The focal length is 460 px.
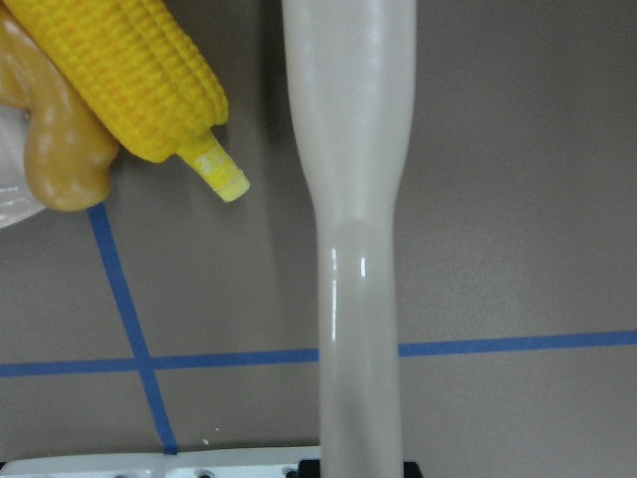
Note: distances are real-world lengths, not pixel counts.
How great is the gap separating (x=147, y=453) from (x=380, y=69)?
0.311 meters

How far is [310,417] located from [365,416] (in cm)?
19.7

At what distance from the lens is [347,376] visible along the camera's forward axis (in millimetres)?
123

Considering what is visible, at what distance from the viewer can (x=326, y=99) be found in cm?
12.1

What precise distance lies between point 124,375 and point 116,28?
213 mm

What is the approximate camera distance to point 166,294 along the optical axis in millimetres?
265

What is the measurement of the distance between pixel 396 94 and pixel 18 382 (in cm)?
30.5

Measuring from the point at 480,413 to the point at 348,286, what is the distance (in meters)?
0.226

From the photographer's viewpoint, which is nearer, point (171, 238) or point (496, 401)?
point (171, 238)

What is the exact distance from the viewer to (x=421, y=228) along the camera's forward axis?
24.4 centimetres

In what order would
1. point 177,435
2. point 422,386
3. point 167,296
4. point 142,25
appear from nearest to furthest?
point 142,25, point 167,296, point 422,386, point 177,435

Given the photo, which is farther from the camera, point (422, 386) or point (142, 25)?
point (422, 386)

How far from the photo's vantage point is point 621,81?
21.0 centimetres

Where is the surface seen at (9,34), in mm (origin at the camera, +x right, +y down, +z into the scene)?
(-125, -82, 184)

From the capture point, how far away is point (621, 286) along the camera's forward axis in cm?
25.7

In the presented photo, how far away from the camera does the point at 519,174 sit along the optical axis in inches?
9.06

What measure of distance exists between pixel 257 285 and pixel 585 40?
20.0cm

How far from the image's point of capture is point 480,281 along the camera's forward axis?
0.844 feet

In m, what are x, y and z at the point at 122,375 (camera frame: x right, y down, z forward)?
(-0.125, 0.088, 0.293)

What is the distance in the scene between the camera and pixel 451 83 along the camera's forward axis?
0.694 ft

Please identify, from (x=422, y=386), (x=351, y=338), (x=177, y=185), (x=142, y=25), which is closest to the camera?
(x=351, y=338)

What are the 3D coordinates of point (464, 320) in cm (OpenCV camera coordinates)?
(8.4, 4.8, 26.9)
